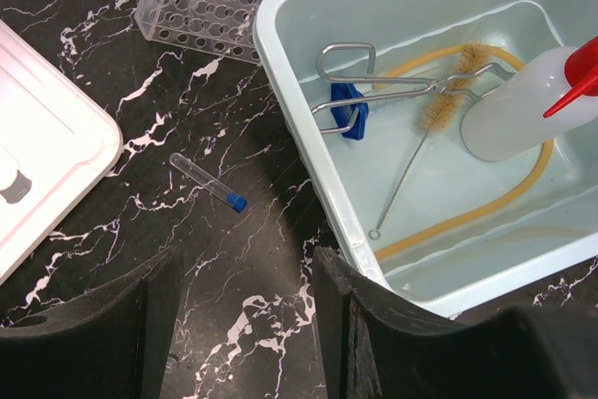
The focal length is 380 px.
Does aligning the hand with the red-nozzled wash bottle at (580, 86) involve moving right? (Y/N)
Y
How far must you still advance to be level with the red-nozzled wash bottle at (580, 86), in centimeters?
Approximately 11.2cm
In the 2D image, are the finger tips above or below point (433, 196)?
Below
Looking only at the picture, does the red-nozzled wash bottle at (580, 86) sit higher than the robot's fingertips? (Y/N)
Y
